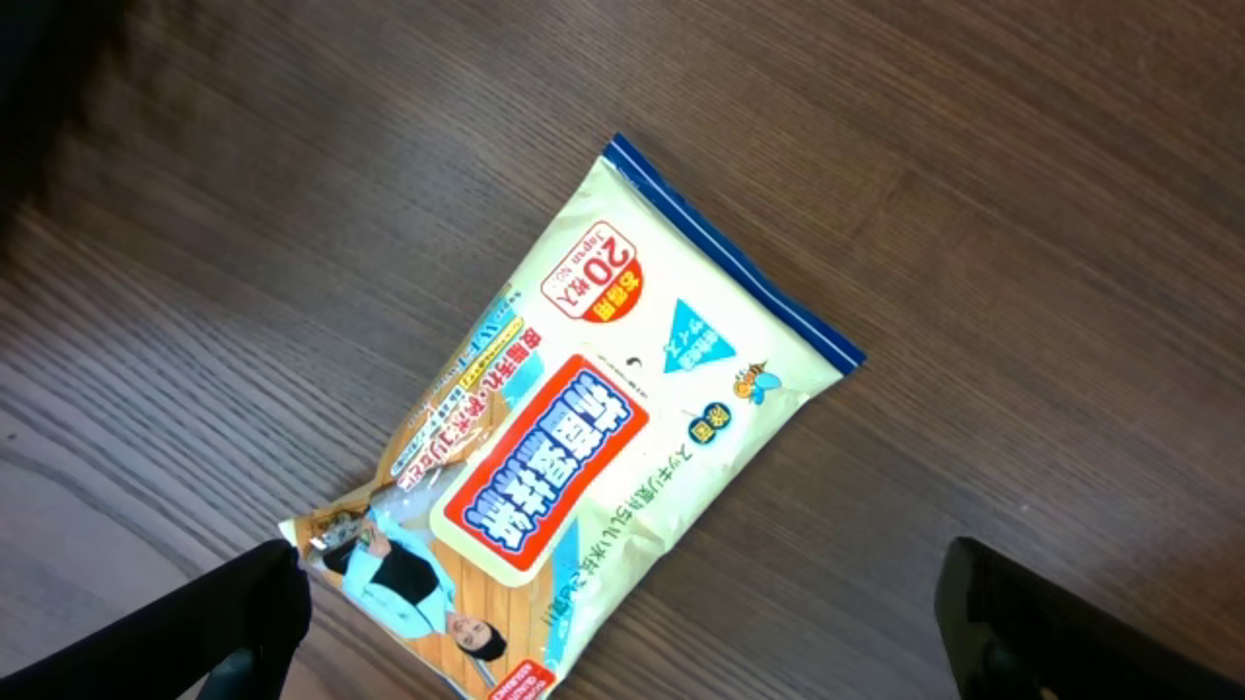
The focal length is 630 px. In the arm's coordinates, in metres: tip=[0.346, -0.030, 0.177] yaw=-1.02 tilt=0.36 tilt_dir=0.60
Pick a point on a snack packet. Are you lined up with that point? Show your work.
Snack packet: pixel (642, 360)
Spot straight below the gripper: (629, 396)
Offset right in the picture ≈ 0.005 m
Offset up in the picture ≈ 0.014 m
Picture right, in the arm's axes = (cos(yaw), sin(yaw)) = (cos(-1.02), sin(-1.02)) = (0.523, -0.852)
Picture up, in the arm's axes = (-sin(yaw), cos(yaw)) = (0.852, 0.523)
Move = offset right · picture right + offset up · picture up = 0.005 · (0.523, -0.852) + 0.014 · (0.852, 0.523) = (0.015, 0.003) m
New position = tip + move = (0.346, -0.030) + (0.015, 0.003) = (0.361, -0.027) m
Distance to move = √(0.015² + 0.003²) = 0.015 m
Lined up (within 0.02 m)? 0.015 < 0.02, so yes
